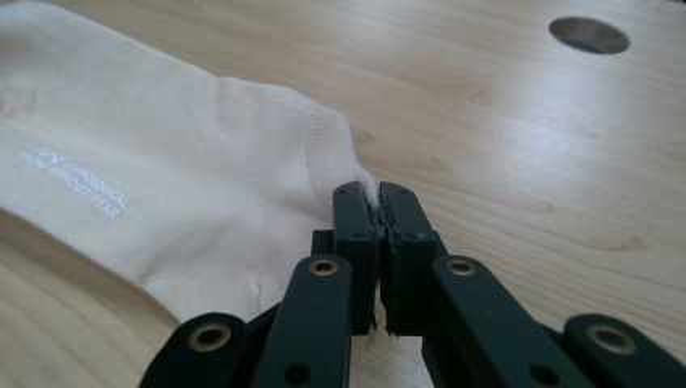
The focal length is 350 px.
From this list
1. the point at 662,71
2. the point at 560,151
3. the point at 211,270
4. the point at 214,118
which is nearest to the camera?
the point at 211,270

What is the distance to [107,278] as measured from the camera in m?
0.126

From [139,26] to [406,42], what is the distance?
180mm

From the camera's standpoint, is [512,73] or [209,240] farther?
[512,73]

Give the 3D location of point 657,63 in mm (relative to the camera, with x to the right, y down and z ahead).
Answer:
(187, -78, 206)

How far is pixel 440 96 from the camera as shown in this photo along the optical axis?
0.622ft

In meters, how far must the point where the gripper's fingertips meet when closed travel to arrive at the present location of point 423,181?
0.051

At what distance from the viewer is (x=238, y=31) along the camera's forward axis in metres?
0.232

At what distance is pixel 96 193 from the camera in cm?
10.5

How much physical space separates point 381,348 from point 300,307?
0.205 ft

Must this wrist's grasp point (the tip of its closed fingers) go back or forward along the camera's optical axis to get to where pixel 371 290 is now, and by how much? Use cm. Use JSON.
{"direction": "back", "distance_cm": 3.6}

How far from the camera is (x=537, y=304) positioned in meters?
0.120

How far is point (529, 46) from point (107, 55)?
0.229 metres

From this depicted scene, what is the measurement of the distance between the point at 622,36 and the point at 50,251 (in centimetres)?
33.1

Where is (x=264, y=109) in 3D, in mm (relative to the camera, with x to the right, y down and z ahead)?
(-25, -28, 116)

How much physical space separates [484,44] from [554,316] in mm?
172

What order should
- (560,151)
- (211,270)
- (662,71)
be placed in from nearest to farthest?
1. (211,270)
2. (560,151)
3. (662,71)

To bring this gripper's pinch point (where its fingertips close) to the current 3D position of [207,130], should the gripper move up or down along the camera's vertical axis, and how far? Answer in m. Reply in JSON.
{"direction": "up", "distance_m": 0.030}

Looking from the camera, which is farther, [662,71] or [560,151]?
[662,71]

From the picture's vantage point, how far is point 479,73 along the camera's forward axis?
20.2cm

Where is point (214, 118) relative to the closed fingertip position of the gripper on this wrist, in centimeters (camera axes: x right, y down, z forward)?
(-5.3, -3.4, 0.8)

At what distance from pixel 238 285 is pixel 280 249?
15mm

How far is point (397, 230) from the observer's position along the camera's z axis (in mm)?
78

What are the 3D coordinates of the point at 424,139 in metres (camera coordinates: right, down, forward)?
(0.040, -0.027, 0.169)

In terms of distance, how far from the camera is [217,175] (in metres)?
0.110

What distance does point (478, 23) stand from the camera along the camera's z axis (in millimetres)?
237

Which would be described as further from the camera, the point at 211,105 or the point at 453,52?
the point at 453,52
